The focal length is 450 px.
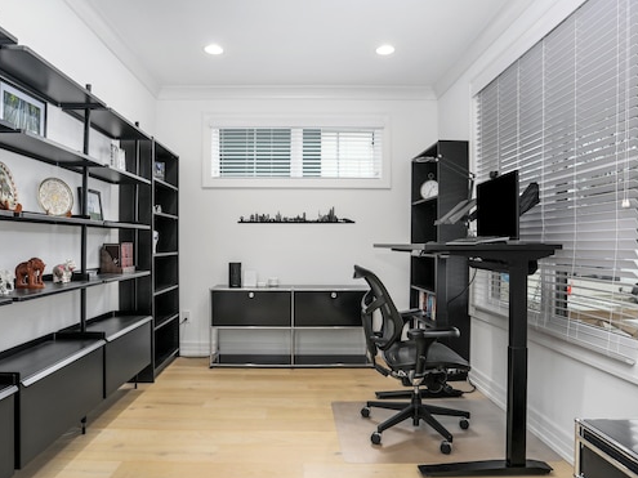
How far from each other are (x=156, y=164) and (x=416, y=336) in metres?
2.91

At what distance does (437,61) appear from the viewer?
4.08 m

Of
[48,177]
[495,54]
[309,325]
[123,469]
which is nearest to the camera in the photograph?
[123,469]

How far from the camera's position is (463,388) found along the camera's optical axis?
373 centimetres

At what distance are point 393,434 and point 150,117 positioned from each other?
364 centimetres

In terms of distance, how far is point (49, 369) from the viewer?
82.7 inches

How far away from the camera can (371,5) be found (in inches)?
123

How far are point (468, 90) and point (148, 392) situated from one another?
3.60 m

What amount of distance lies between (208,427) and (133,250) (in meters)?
1.58

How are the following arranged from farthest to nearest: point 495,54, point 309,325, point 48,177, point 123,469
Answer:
point 309,325
point 495,54
point 48,177
point 123,469

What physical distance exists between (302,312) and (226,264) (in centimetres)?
99

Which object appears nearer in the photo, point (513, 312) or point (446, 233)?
point (513, 312)

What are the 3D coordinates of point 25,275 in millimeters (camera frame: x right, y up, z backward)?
(-1512, -186, -2272)

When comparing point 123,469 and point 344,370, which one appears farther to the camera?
point 344,370

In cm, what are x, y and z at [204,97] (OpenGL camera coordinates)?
(-118, 145, -466)

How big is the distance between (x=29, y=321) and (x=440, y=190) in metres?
3.06

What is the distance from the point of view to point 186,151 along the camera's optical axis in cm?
467

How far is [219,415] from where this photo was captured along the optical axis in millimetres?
3028

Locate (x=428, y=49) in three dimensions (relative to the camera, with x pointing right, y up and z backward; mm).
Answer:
(905, 1568, -3842)

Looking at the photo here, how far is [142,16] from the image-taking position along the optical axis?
320cm

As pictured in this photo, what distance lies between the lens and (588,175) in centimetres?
237

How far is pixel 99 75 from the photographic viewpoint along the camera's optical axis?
3326 millimetres

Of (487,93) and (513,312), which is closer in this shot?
(513,312)
